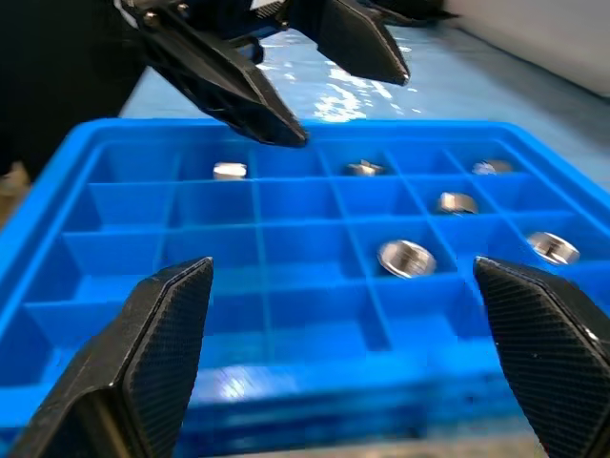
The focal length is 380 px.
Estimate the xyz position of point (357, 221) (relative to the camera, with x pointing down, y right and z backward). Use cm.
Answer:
(-0.4, 3.5, -22.7)

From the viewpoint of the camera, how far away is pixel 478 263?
10.1 centimetres

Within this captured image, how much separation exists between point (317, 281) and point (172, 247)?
0.285ft

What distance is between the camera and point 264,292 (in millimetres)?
183

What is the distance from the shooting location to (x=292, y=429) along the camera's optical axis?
0.145 m

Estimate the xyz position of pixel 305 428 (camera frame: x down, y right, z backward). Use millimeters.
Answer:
(78, 2, -146)

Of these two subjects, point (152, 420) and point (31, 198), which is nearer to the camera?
point (152, 420)

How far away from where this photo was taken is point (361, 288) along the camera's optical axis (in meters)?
0.193

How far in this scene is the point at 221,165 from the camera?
0.261m

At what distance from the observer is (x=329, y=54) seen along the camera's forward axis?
181 millimetres

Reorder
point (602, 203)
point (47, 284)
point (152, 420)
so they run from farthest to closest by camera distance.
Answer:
point (602, 203) > point (47, 284) > point (152, 420)

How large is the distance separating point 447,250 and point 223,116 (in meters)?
0.144

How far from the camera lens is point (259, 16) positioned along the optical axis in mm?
176

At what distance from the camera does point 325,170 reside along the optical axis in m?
0.272

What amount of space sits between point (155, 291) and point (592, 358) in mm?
80

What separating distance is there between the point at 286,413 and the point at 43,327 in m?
0.118

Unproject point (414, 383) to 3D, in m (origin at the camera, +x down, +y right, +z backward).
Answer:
(0.057, 0.042, -0.137)

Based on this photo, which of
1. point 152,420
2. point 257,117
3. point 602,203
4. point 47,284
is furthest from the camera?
point 602,203

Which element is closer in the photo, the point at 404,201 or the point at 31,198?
the point at 31,198

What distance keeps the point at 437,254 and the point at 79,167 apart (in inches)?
9.01

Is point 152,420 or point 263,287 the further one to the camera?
point 263,287

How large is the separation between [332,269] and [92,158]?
0.176m

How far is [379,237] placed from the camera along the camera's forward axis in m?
0.233
